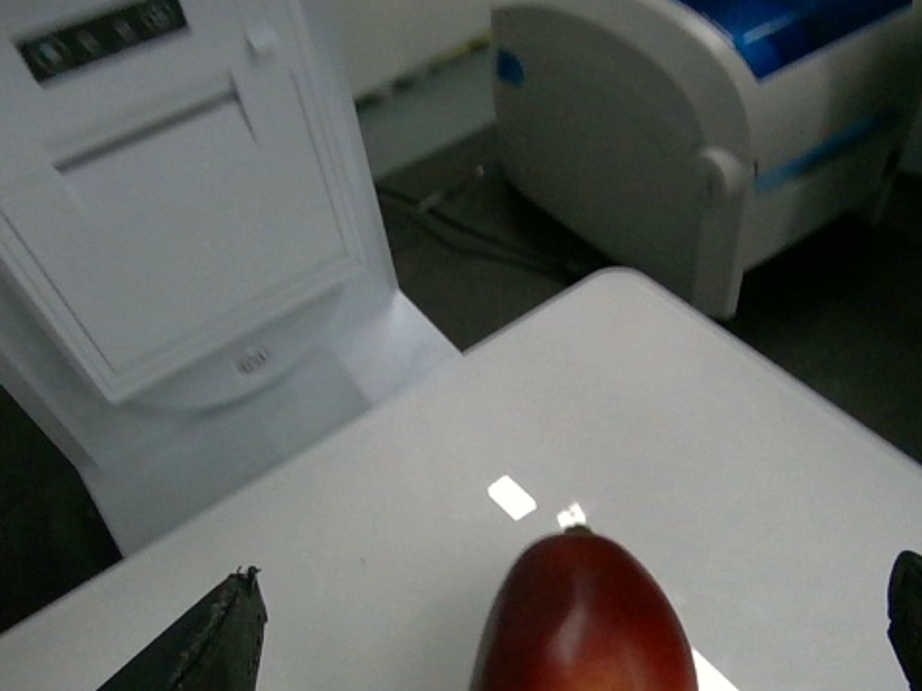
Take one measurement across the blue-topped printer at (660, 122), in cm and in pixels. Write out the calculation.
True size ≈ 24.4 cm
Opposite edges: (497, 122), (909, 122)
Size in the image = 909 - 497 = 412 px
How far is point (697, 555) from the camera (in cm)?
28.7
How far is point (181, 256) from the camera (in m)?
0.285
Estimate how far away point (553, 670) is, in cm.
19.8
